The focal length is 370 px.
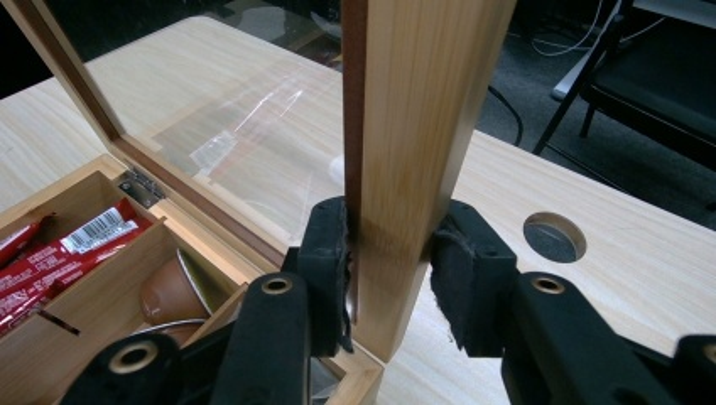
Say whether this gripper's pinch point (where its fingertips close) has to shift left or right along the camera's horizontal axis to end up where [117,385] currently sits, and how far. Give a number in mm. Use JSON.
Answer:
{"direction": "left", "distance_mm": 41}

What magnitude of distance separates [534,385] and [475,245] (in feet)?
0.09

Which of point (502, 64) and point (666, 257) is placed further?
point (502, 64)

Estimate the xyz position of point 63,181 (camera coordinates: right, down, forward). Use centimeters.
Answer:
(-18.6, -1.3, 23.1)

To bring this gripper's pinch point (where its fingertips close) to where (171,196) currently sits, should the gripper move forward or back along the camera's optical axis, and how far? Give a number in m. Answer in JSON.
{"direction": "forward", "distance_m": 0.108}

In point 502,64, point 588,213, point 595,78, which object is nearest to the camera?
point 588,213

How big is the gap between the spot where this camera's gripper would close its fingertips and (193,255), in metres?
0.14

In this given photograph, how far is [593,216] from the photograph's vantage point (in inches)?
12.34

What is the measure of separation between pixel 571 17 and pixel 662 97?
125.5 centimetres

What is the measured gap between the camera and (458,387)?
0.23m

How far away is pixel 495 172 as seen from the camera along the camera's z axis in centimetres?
34.4

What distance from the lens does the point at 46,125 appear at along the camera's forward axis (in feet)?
1.23

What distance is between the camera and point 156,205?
8.64 inches

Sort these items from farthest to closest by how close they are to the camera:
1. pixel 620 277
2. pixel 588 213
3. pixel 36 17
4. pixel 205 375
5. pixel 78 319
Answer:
pixel 588 213, pixel 620 277, pixel 78 319, pixel 36 17, pixel 205 375

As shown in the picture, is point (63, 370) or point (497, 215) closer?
point (63, 370)

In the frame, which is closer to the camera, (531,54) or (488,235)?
(488,235)

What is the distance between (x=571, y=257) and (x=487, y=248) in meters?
0.26

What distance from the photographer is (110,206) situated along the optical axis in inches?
9.90

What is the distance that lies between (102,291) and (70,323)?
0.069 feet

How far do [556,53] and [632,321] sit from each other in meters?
1.72

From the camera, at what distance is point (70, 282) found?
19.8 centimetres

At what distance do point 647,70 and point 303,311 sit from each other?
42.02 inches

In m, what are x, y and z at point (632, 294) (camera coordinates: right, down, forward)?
(0.203, 0.068, 0.269)

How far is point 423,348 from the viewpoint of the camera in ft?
0.80

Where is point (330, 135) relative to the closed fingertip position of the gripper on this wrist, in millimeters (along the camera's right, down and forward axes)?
(-36, -73, 259)

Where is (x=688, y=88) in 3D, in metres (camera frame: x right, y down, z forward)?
(0.708, -0.243, 0.781)

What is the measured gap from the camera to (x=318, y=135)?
37.0 centimetres
